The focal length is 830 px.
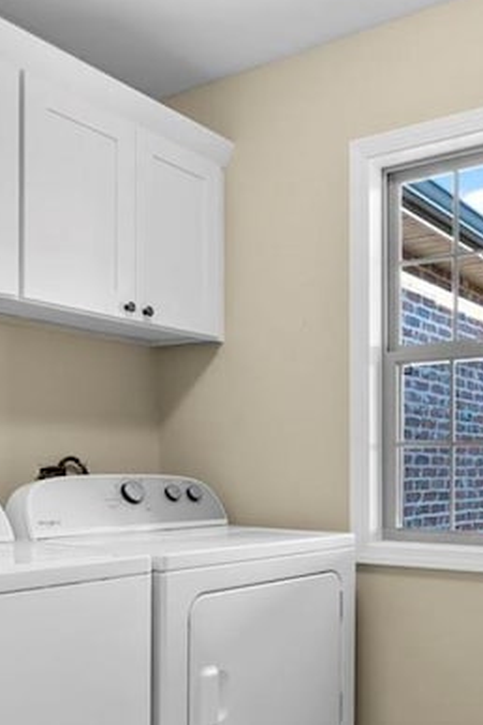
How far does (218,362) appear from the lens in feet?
9.96

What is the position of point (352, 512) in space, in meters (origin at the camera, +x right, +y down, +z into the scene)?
(0.36, 0.48, 2.59)

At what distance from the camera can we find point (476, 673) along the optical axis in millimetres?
2271

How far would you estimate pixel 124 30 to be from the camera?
2.91m

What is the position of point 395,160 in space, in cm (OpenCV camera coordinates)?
(50, -62, 268)

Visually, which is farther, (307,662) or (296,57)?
(296,57)

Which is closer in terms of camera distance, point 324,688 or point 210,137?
point 324,688

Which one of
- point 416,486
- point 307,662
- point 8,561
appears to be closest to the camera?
point 8,561

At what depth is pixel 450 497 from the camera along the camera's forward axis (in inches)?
101

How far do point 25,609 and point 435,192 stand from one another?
1.82 meters

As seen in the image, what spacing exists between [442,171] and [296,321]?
665 millimetres

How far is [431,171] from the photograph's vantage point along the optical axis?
2.70 meters

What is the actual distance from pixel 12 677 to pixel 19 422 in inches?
48.5

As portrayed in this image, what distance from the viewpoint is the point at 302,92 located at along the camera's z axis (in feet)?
9.58

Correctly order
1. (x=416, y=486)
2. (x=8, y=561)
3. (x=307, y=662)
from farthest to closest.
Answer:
(x=416, y=486) > (x=307, y=662) > (x=8, y=561)

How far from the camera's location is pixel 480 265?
2.59 m

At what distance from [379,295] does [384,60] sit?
720mm

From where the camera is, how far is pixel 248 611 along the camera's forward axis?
2.07 m

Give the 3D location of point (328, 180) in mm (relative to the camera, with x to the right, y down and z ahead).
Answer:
(297, -573, 2800)

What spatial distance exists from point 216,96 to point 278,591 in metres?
1.85

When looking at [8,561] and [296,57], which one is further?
[296,57]

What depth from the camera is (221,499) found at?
2958 mm

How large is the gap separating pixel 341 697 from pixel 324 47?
6.83 ft
